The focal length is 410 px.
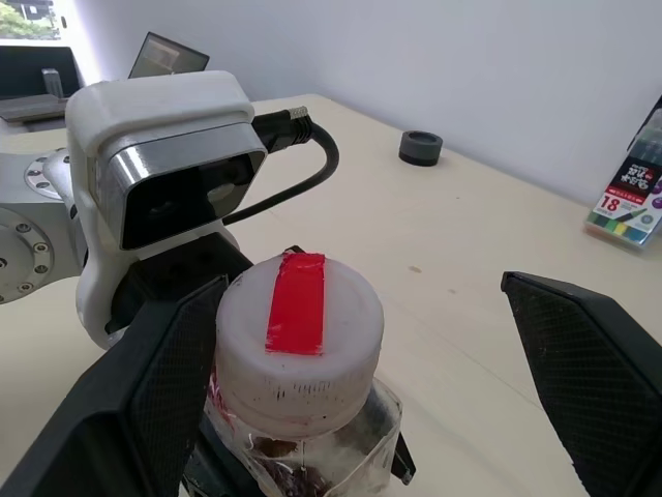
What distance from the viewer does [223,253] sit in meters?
0.159

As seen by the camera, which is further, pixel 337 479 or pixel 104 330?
pixel 104 330

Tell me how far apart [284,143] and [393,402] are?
0.099 m

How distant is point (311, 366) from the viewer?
85 mm

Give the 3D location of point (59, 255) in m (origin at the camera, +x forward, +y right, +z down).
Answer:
(0.193, -0.127, 0.003)

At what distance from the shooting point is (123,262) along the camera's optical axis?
14.3 centimetres

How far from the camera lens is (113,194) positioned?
0.102m

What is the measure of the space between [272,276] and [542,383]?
0.065 metres

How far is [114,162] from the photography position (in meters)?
0.098

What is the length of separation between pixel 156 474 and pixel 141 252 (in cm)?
9.6

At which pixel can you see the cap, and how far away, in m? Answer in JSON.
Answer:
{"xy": [298, 331], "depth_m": 0.090}

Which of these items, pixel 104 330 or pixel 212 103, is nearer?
pixel 212 103

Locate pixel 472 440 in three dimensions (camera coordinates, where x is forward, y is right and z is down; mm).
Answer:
(251, 91, 119)

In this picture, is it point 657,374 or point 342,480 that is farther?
point 342,480

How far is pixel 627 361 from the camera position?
2.48 inches

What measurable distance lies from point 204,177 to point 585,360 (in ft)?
0.320

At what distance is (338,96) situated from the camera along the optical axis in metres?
0.838

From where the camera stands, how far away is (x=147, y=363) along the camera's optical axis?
63 mm
